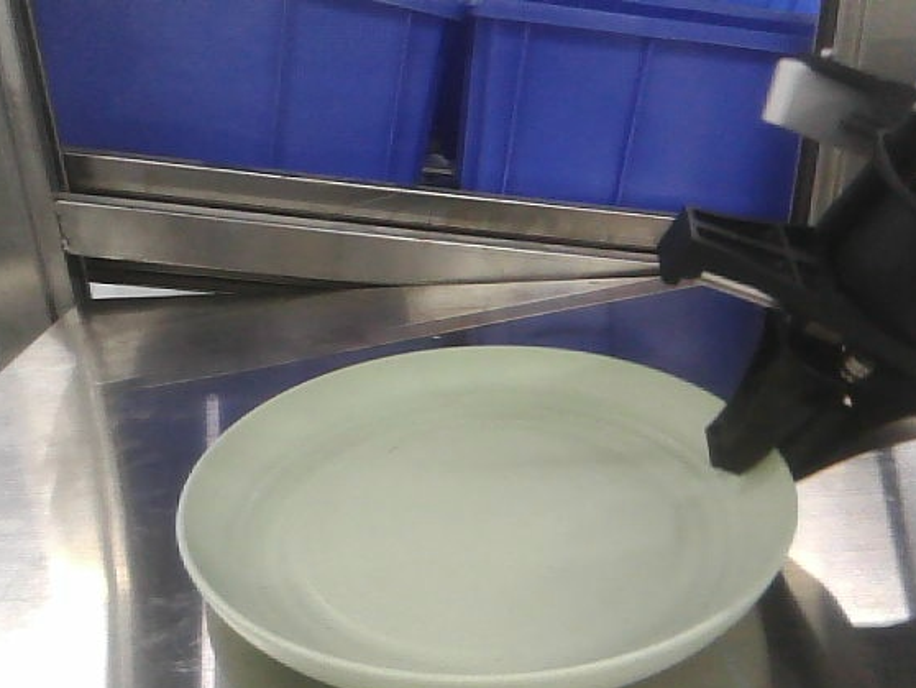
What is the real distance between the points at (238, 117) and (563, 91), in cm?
27.5
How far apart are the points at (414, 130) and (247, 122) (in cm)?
14.5
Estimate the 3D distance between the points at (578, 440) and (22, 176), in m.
0.443
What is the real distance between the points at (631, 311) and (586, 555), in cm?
47.7
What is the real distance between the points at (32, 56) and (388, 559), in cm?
49.3
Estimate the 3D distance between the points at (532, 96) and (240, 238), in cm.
26.2
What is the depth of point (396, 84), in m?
0.701
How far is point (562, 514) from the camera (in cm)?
32.3
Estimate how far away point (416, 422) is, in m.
0.400
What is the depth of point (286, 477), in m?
0.349
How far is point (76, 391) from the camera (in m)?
0.626
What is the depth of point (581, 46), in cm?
65.0
